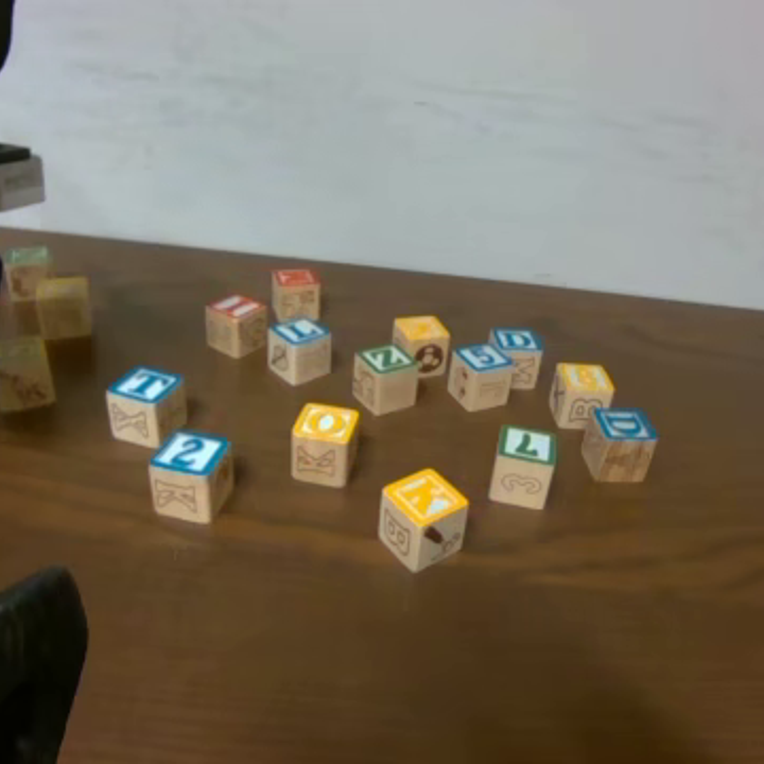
* **closer to fingertips, the block at (423, 508) vs the big red-framed cube at (234, 317):** The block.
